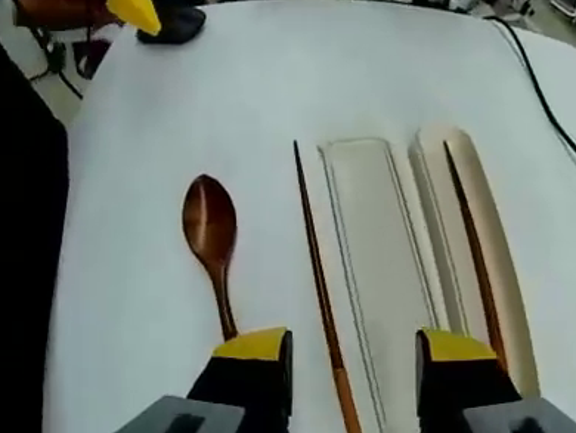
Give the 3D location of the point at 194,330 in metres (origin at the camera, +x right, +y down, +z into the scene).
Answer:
(-0.066, 0.077, 0.196)

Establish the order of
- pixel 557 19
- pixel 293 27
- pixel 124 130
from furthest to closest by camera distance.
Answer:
1. pixel 557 19
2. pixel 293 27
3. pixel 124 130

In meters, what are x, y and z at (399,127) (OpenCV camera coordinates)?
(0.097, -0.079, 0.256)

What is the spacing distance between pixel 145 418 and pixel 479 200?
242 mm

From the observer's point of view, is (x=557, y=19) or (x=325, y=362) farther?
(x=557, y=19)

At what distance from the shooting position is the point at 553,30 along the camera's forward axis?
5.268 feet

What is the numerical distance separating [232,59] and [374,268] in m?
0.251

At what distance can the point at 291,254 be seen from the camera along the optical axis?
8.46 inches

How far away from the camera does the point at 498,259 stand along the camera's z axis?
7.37 inches

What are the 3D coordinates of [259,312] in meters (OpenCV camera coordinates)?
(-0.020, 0.063, 0.200)

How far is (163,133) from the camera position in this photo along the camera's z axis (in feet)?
0.861

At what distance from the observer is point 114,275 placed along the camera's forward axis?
0.697ft

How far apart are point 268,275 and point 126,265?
0.111 metres

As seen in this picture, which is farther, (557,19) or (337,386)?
(557,19)

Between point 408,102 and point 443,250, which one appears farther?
point 408,102

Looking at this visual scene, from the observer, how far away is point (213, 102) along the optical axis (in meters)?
0.274

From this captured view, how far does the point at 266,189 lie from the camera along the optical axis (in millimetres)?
236

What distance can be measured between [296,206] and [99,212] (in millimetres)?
170

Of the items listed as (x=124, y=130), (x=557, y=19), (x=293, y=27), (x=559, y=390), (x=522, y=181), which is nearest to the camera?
(x=559, y=390)

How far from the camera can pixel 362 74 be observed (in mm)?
284

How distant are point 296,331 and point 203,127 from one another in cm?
18.4

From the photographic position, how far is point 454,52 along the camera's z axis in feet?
0.995

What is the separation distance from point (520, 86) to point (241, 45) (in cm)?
34.2
